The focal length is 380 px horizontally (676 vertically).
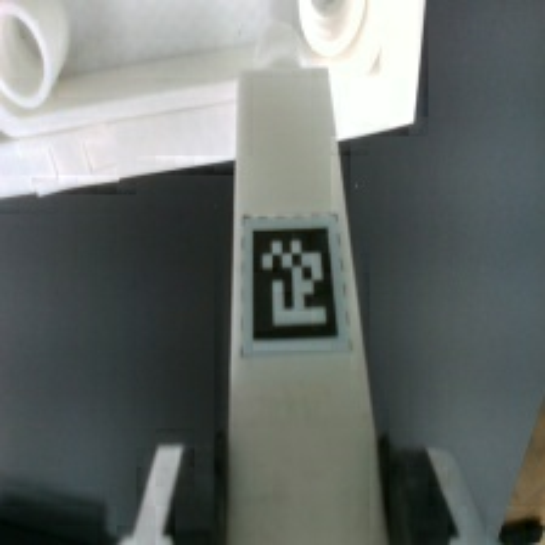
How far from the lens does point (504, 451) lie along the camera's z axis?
1.290 ft

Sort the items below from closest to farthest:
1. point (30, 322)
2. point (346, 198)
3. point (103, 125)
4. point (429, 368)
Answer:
point (103, 125)
point (346, 198)
point (30, 322)
point (429, 368)

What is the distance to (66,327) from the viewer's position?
313 millimetres

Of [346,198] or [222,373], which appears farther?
[222,373]

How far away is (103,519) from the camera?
422 mm

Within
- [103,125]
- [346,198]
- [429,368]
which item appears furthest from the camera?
[429,368]

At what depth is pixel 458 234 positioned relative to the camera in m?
0.29

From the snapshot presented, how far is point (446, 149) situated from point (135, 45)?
20.4 cm

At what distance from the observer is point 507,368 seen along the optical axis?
346 millimetres

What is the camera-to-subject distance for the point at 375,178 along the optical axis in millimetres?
268

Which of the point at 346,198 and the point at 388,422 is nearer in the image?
the point at 346,198

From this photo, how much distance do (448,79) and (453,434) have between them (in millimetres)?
219

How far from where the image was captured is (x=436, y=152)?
262mm

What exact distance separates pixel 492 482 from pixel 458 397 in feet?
0.34

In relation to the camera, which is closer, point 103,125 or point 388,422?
point 103,125

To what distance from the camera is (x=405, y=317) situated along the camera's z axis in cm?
31.9

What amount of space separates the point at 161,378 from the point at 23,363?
0.11 meters

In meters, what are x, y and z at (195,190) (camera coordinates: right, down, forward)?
(-0.056, -0.030, 0.268)

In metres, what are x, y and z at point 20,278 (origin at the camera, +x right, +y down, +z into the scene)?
(-0.194, 0.004, 0.292)

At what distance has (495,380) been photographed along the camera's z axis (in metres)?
0.35

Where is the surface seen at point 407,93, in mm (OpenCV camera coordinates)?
(73, -55, 215)

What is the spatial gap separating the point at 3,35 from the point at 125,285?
5.00 inches

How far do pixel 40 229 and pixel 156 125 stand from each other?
0.395ft
